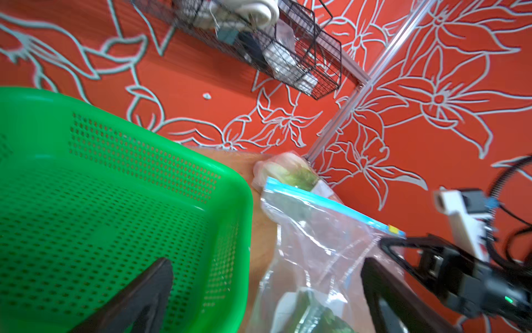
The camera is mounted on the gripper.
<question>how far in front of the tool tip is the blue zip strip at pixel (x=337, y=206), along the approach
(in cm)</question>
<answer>14.1 cm.</answer>
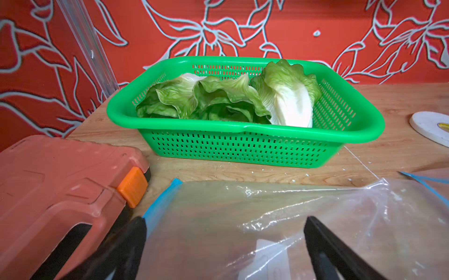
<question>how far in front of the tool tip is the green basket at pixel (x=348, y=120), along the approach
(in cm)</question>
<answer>15.9 cm.</answer>
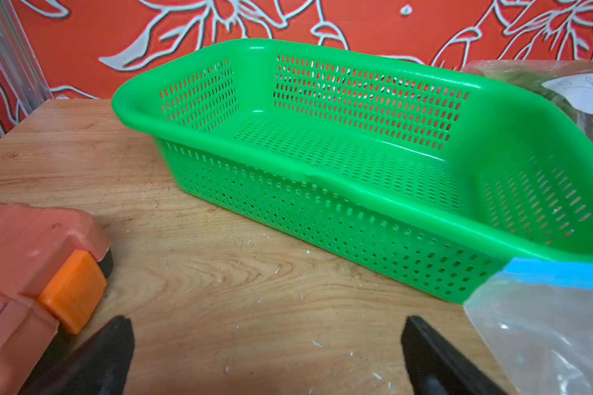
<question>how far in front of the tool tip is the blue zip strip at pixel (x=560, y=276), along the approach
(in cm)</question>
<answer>2.5 cm.</answer>
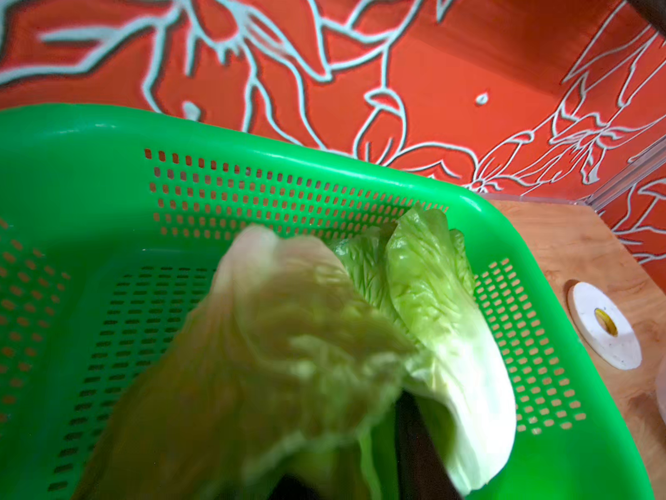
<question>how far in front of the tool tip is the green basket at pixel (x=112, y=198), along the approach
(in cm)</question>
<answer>10.9 cm.</answer>
